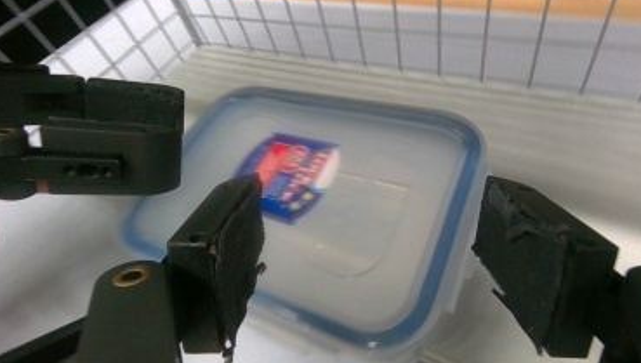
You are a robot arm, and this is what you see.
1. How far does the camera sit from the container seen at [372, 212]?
The container seen at [372, 212] appears at a camera distance of 0.108m.
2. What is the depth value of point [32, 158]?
The depth at point [32, 158] is 0.117m.
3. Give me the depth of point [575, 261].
The image puts point [575, 261] at a depth of 0.060m.
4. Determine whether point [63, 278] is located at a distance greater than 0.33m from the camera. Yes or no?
no
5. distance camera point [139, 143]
Point [139, 143] has a depth from the camera of 0.125m.
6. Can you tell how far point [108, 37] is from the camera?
The range from the camera to point [108, 37] is 0.424m.
